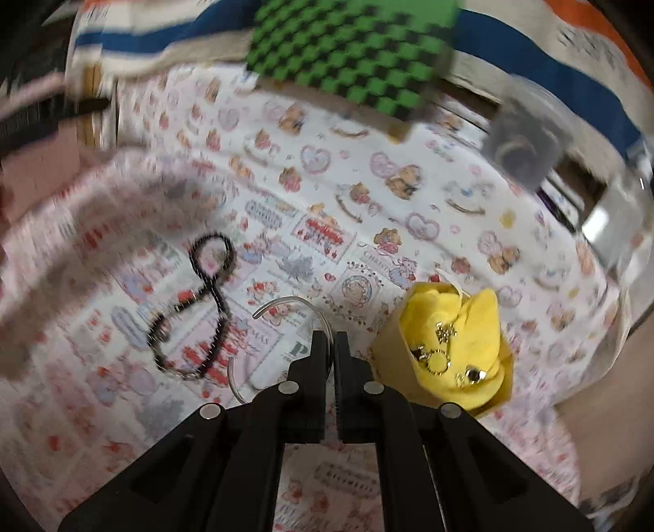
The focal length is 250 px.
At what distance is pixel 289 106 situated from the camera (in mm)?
218

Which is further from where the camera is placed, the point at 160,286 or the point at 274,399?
the point at 160,286

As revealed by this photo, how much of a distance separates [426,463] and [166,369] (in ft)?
0.503

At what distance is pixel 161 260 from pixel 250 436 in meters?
0.178

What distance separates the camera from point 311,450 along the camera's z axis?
4.81 inches

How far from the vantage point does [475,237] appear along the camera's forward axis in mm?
217

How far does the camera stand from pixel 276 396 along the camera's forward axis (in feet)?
0.240

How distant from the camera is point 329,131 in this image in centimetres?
22.0

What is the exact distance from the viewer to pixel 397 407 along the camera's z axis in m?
0.068

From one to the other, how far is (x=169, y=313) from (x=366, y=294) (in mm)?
165

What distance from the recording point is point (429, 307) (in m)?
0.206

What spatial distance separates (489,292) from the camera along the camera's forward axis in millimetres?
187

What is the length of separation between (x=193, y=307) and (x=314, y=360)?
0.377 feet

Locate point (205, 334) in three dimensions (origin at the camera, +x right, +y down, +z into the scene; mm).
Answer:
(-83, 42, 156)

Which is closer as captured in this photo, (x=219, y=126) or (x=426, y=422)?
(x=426, y=422)

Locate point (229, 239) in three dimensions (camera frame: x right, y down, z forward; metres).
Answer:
(-0.091, -0.032, 0.223)

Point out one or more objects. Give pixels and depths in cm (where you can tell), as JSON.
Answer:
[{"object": "thin clear bangle", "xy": [286, 305]}, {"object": "yellow jewelry holder", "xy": [454, 348], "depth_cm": 19.1}, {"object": "black beaded necklace", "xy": [204, 311]}]

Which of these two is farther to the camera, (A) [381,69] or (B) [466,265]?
(B) [466,265]
